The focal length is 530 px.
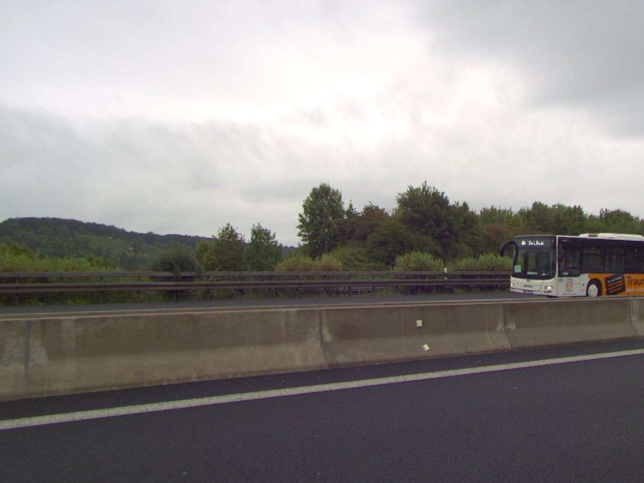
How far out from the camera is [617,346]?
8887 mm

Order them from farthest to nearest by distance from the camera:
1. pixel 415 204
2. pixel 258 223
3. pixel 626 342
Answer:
pixel 415 204, pixel 258 223, pixel 626 342

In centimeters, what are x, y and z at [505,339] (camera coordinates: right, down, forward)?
(315, 162, 885)

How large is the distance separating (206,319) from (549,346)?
5.69 metres

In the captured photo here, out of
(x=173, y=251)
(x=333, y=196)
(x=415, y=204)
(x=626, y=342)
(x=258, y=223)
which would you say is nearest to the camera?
(x=626, y=342)

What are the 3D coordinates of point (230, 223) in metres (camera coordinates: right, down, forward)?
(-9.58, -1.78, 57.73)

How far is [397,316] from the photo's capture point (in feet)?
26.5

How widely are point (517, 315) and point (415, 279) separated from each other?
1761 centimetres

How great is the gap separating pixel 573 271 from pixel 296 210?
43.2 metres

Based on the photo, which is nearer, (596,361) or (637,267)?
(596,361)

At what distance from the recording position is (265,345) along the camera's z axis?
23.6ft

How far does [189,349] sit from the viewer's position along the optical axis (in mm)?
6747

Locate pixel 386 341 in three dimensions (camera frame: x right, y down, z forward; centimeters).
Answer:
(97, 144, 791)

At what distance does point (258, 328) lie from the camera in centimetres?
715

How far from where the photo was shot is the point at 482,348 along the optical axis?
857cm

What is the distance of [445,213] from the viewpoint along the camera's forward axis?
58001mm

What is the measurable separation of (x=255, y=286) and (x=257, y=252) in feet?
88.0

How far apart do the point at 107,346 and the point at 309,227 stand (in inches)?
2159

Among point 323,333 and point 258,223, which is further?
point 258,223

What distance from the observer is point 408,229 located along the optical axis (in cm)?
5627

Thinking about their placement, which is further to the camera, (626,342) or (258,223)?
(258,223)

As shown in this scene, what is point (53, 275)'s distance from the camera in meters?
20.9

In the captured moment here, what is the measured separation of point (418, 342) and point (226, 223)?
51.7 m
